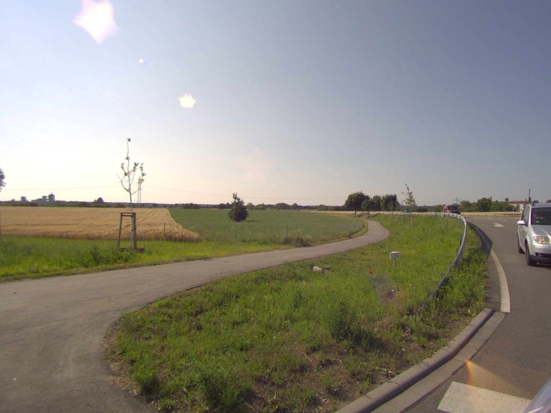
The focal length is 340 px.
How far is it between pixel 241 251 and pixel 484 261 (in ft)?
33.8

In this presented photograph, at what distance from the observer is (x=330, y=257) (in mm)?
14267

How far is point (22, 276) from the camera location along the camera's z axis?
30.5 ft

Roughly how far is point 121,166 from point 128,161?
550 mm

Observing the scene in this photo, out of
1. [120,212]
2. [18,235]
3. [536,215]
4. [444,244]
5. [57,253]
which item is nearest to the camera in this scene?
[536,215]

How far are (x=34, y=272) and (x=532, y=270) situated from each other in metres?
12.9

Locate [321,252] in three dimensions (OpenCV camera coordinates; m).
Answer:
(2.26, 2.13, 16.57)

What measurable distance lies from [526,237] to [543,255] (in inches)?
61.1

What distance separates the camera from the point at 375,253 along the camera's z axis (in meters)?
16.7

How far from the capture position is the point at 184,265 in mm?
11376

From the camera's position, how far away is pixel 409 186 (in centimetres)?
4827

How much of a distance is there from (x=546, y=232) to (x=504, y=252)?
3.08 meters

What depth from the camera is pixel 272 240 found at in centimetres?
2160

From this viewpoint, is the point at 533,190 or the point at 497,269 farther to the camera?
the point at 533,190

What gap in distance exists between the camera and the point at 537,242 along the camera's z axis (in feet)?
26.9

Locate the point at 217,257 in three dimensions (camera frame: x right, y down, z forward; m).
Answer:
(-2.31, 1.95, 13.75)

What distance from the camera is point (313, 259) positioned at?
13.3m

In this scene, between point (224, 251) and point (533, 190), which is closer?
point (224, 251)

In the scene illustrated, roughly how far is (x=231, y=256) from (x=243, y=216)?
6607 centimetres

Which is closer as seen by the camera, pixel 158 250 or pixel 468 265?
pixel 468 265

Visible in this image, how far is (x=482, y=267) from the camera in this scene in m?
7.91

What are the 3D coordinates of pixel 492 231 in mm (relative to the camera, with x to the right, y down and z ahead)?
(12257, 1360, 18748)

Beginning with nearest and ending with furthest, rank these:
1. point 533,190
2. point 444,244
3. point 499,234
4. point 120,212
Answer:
point 444,244 < point 120,212 < point 499,234 < point 533,190
